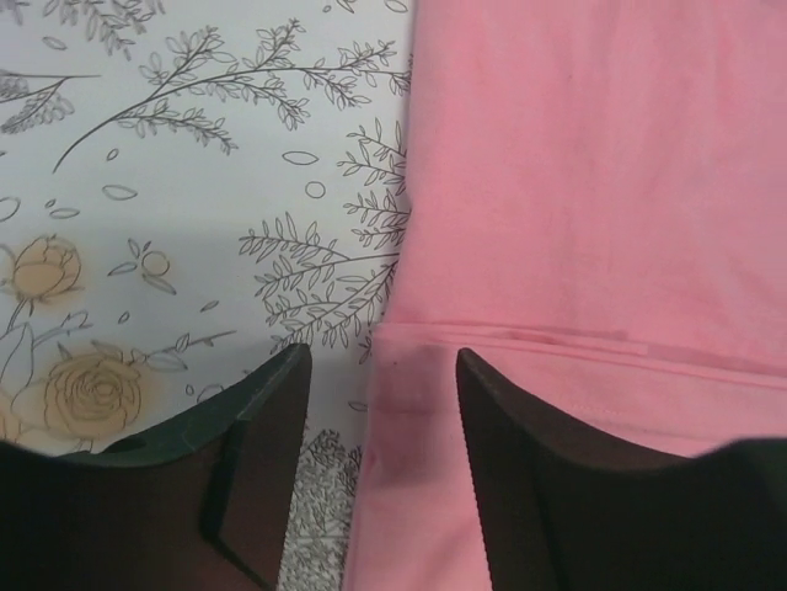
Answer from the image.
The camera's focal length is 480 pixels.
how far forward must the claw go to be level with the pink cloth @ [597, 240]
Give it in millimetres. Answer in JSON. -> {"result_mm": 52}
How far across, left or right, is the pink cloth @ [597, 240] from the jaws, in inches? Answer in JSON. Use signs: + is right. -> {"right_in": 3.2}
